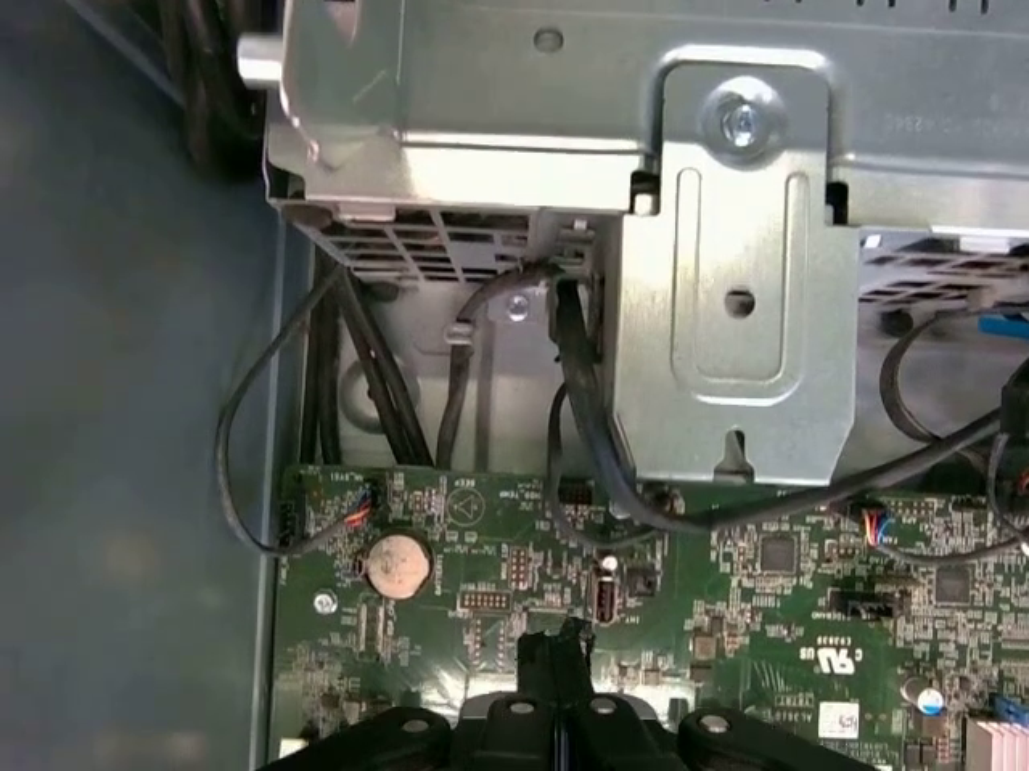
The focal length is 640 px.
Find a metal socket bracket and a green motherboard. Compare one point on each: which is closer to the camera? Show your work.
Metal socket bracket: pixel (737, 288), depth ≈ 12.7 cm
Green motherboard: pixel (783, 622), depth ≈ 20.8 cm
Compare the depths: 12.7 < 20.8
Closer to the camera: metal socket bracket
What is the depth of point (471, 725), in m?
0.101
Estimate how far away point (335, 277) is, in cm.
19.6
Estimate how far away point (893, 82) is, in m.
0.128
